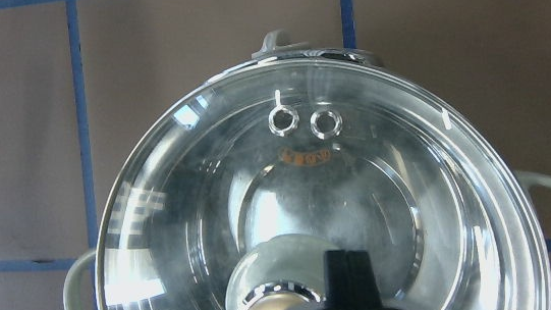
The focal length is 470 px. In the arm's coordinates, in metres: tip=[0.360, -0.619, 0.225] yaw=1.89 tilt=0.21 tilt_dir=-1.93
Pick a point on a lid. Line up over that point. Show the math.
Lid: pixel (289, 160)
Where the gripper would land: (368, 204)
Offset right in the image: about -0.048 m
Offset up in the image: about 0.030 m
Image right, in the arm's axes = (cos(yaw), sin(yaw)) = (cos(1.89), sin(1.89)) = (-0.314, 0.949)
Image up, in the arm's axes = (-sin(yaw), cos(yaw)) = (-0.949, -0.314)
Move = offset right * image right + offset up * image up = -0.048 * (-0.314, 0.949) + 0.030 * (-0.949, -0.314) = (-0.013, -0.055) m
New position = tip + move = (0.360, -0.619) + (-0.013, -0.055) = (0.347, -0.674) m
Length of the move = sqrt((-0.013)^2 + (-0.055)^2) = 0.057 m
Lined up before the move (within 0.02 m)? 0.057 >= 0.02, so no
